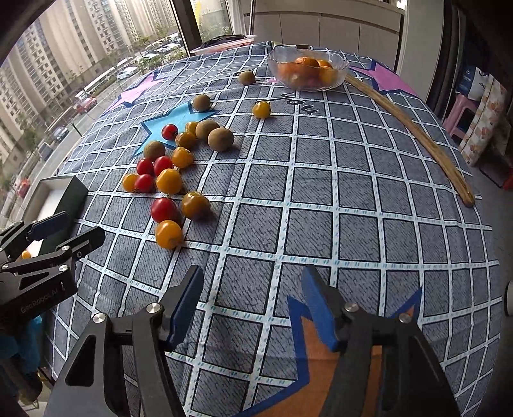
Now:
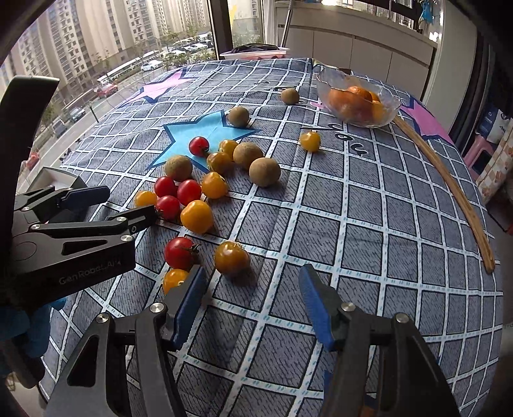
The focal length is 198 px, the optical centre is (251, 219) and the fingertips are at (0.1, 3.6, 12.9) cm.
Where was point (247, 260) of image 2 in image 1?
[208, 204]
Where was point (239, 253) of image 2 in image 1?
[199, 198]
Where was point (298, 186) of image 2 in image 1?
[250, 145]
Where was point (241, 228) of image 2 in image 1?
[205, 184]
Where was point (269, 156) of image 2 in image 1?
[226, 128]
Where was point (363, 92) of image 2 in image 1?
[308, 61]
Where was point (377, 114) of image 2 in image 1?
[325, 77]
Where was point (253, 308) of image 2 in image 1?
[216, 242]
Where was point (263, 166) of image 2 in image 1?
[217, 134]
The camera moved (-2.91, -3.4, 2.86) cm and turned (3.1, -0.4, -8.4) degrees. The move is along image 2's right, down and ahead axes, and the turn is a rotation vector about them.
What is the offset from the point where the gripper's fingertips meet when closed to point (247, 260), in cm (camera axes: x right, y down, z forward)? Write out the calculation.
Match in image 1: (208, 204)
Lens distortion: small
With the camera's turn undone = (208, 204) rotated by (-3.1, 0.4, 8.4) degrees = (211, 209)
Disparity in y = 209 - 260 = -51 px
Pixels from centre = 209 - 219 = -10 px
Depth = (focal length * move down - pixels from centre * move ahead) / disparity = (198 * (-3.4) - (-10) * 2.86) / (-51) = (-673.2 - (-28.6)) / (-51) = -644.6 / (-51) = 12.6 cm
Right of the camera = (x - centre x) * depth / focal length = (247 - 251) * 12.6 / 198 = -0.3 cm
Down from the camera = (y - centre y) * depth / focal length = (260 - 219) * 12.6 / 198 = 2.6 cm
From the fingertips = (right, down, depth) - fingertips = (-0.3, 2.6, 12.6) - (0.1, 3.6, 12.9) = (-0.4, -1.0, -0.3) cm
Would the fingertips close on that exact spot? maybe
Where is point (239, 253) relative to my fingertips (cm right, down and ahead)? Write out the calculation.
Match in image 1: (199, 198)
Lens distortion: small
With the camera's turn undone = (199, 198) rotated by (-3.1, 0.4, 8.4) degrees = (204, 202)
Disparity in y = 202 - 253 = -51 px
Pixels from centre = 202 - 219 = -17 px
Depth = (focal length * move down - pixels from centre * move ahead) / disparity = (198 * (-3.4) - (-17) * 2.86) / (-51) = (-673.2 - (-48.62)) / (-51) = -624.58 / (-51) = 12.2 cm
Right of the camera = (x - centre x) * depth / focal length = (239 - 251) * 12.2 / 198 = -0.7 cm
Down from the camera = (y - centre y) * depth / focal length = (253 - 219) * 12.2 / 198 = 2.1 cm
From the fingertips = (right, down, depth) - fingertips = (-0.7, 2.1, 12.2) - (0.1, 3.6, 12.9) = (-0.8, -1.5, -0.7) cm
Would the fingertips close on that exact spot? maybe
